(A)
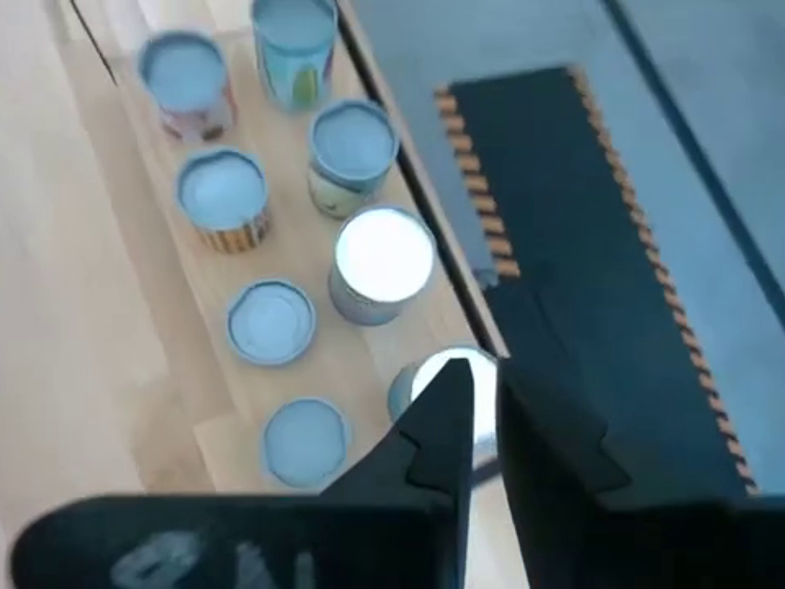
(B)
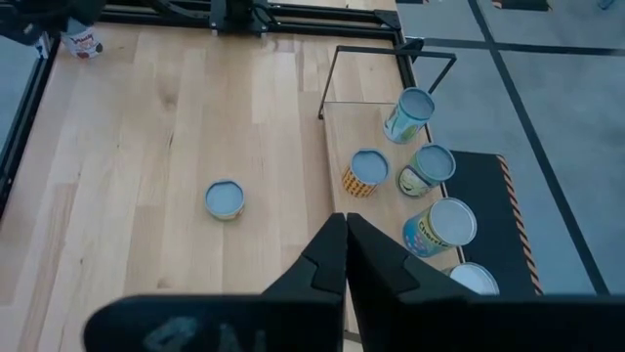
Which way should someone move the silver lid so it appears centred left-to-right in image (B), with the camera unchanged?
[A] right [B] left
B
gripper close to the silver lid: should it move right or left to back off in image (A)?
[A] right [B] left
A
